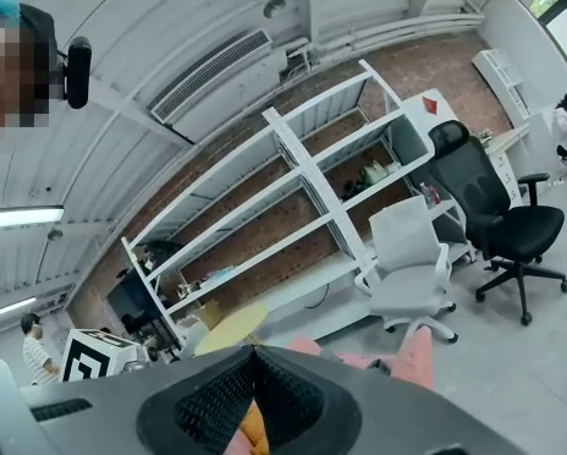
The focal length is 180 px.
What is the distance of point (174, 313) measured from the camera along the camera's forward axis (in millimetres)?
2025

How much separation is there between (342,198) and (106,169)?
269.7cm

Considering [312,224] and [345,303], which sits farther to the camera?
[345,303]

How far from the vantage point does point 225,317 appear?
188.8 cm

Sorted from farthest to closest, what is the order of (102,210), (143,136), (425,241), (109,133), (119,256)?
(119,256) > (102,210) > (143,136) > (109,133) > (425,241)

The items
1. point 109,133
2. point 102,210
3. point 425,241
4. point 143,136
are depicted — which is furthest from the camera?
point 102,210

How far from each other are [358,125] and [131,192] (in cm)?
320.2

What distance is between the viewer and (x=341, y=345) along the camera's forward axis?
1364 millimetres

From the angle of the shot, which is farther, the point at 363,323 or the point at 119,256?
the point at 119,256

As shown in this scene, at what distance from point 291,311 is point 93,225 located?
330.1cm

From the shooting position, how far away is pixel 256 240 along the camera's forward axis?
2116 mm

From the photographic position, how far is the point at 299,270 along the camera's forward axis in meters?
2.069

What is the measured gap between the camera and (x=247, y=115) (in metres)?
2.077

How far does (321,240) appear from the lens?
6.692 feet

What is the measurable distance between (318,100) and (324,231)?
1251 millimetres

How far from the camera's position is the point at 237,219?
179.2 cm

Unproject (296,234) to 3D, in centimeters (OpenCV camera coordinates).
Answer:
(10.1, 5.1, 145.3)

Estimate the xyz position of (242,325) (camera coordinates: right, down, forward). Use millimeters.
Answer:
(-246, 609, 1022)

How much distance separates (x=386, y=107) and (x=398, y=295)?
1.627 m

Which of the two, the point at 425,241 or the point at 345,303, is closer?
the point at 425,241

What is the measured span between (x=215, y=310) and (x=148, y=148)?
215.8 centimetres

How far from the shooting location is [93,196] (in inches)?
69.50

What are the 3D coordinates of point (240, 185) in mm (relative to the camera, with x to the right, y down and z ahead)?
(-494, -499, 2120)
